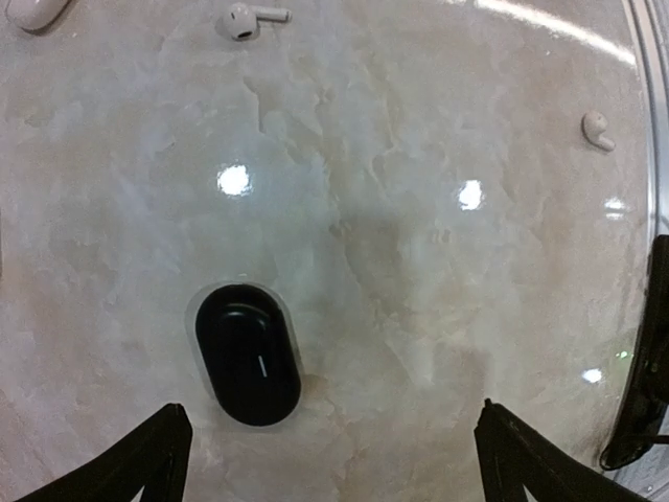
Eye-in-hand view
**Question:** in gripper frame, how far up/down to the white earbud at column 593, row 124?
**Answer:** Up 83 mm

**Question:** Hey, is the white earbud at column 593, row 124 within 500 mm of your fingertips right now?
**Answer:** Yes

